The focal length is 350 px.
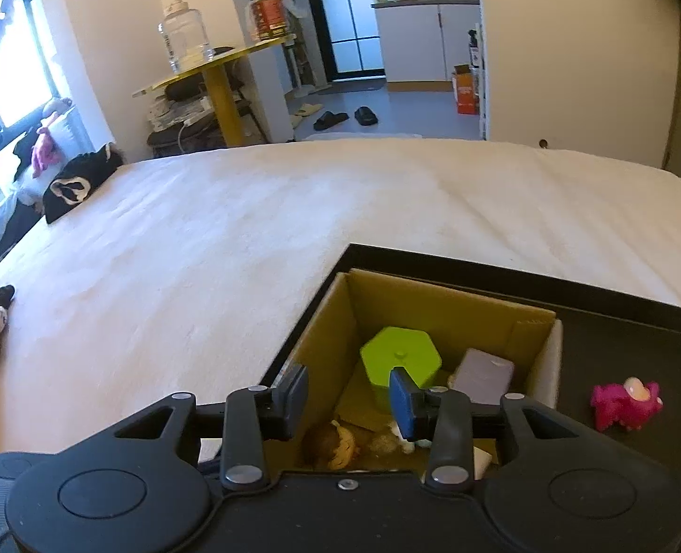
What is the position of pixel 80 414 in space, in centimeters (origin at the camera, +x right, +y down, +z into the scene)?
(-32.9, 16.8, 32.5)

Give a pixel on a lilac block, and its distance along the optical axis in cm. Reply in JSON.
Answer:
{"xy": [484, 369], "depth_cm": 22.9}

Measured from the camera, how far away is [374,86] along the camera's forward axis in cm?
271.5

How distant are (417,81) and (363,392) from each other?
2.742 meters

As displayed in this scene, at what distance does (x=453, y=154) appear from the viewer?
0.593 metres

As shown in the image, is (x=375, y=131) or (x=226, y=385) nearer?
(x=226, y=385)

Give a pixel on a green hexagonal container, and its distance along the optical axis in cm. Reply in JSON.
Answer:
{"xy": [402, 355], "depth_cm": 24.5}

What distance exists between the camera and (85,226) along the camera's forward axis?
0.751m

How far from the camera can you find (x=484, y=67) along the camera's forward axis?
52.08 inches

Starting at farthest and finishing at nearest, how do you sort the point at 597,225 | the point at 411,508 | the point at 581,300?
the point at 597,225
the point at 581,300
the point at 411,508

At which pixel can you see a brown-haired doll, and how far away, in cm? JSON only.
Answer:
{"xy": [334, 442], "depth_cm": 22.5}

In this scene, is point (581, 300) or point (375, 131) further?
point (375, 131)

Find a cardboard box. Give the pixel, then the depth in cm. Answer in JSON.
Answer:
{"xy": [447, 299], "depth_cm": 22.9}

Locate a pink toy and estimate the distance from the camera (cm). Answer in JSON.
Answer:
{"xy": [625, 405], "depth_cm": 19.8}

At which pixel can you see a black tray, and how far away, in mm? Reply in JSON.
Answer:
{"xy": [621, 327], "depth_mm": 269}

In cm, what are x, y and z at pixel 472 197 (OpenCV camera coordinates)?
(19.4, -11.7, 48.3)

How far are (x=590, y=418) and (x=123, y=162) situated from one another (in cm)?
147.1

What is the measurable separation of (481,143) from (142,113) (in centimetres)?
162.7

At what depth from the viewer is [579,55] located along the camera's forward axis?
0.976 m

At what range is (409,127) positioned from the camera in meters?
1.916

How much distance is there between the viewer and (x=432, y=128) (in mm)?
1852

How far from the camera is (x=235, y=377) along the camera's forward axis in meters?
0.329

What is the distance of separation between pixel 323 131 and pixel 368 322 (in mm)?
1992
